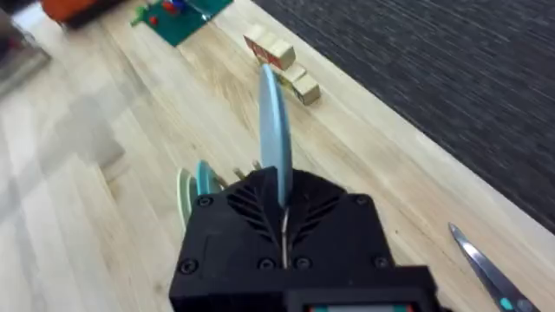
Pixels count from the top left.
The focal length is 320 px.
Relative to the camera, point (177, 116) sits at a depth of 0.542 metres.
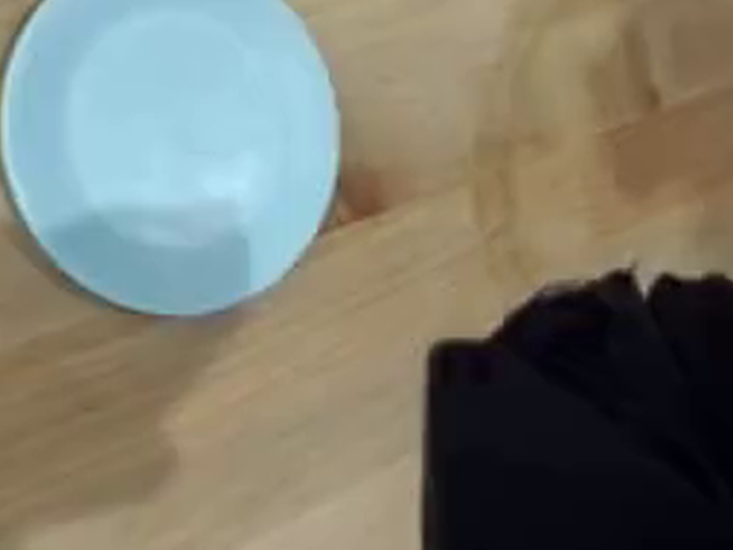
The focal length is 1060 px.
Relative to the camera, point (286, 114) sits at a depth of 0.357 metres.
